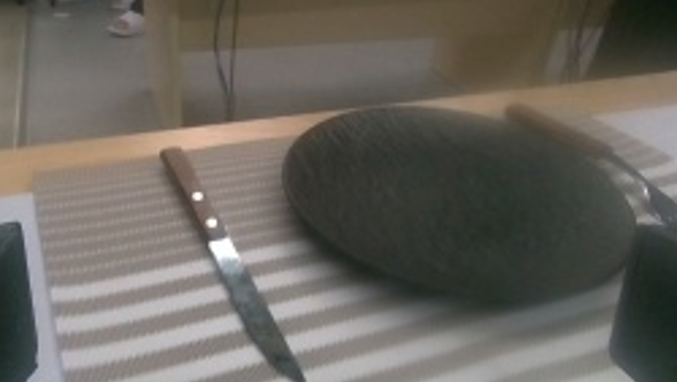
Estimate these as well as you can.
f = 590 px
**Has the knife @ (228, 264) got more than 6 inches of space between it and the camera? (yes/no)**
yes

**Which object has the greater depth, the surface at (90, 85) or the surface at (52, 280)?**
I think the surface at (90, 85).

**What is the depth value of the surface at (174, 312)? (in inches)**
Approximately 11.2 inches.

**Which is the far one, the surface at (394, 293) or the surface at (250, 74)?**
The surface at (250, 74) is further.

